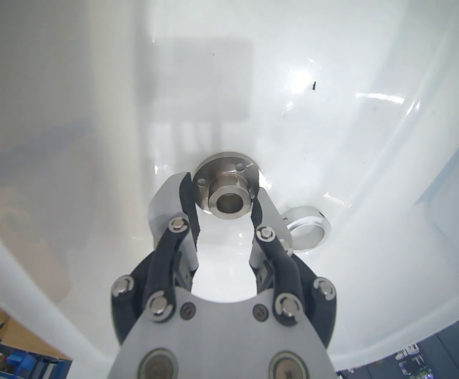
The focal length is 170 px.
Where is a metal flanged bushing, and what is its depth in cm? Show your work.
Location: (225, 181)
Opposite edges: (214, 214), (237, 153)
Apparent span = √((237 - 214)² + (214 - 153)²) = 65 px
True span ≈ 4.5 cm
Distance = focal length · true span / apparent span = 170 · 4.5 / 65 = 11.8 cm
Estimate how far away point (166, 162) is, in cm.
12.3
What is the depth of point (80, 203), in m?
0.102
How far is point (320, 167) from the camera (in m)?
0.132
